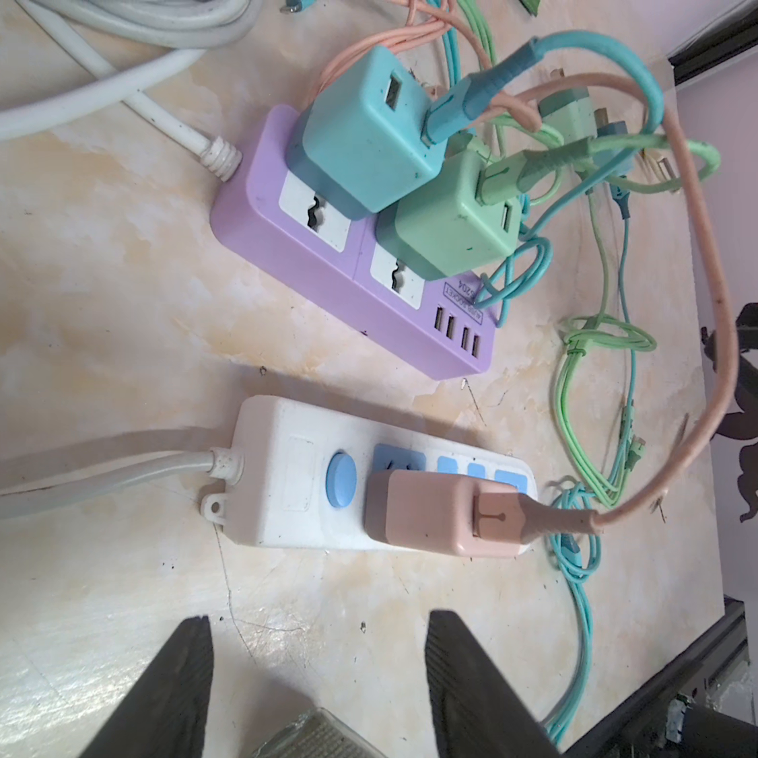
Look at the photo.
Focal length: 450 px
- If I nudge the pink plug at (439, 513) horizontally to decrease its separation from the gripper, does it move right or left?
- Left
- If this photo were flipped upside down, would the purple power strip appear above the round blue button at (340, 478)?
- No
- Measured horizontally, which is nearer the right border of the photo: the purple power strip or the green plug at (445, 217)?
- The green plug
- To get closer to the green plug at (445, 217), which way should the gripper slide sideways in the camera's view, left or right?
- Right
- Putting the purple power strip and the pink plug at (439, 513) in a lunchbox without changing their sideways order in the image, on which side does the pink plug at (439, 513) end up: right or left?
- Right
